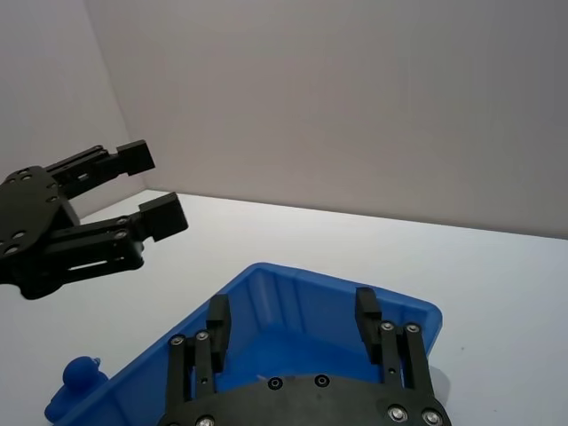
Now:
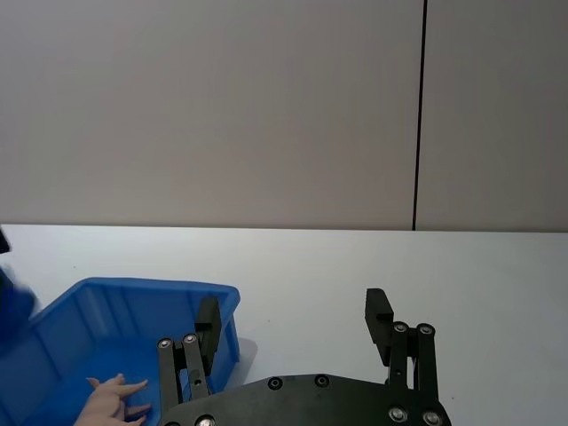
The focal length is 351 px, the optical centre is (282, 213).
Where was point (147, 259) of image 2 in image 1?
[310, 246]
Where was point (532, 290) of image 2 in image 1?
out of view
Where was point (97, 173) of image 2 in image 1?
[265, 151]
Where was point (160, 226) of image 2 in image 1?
[321, 211]
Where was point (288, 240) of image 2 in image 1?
[481, 245]
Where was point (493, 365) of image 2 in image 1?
out of view
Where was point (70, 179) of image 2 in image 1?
[240, 156]
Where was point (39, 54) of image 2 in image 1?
[225, 32]
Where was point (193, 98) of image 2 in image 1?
[377, 68]
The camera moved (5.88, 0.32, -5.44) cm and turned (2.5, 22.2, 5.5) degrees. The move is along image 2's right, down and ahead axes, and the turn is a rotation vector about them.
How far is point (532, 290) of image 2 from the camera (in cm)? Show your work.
Same point in image 1: out of view, so can't triangulate
Estimated depth ≈ 38.4 cm
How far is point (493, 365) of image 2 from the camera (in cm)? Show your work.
Same point in image 1: out of view, so can't triangulate
Estimated depth ≈ 30.4 cm
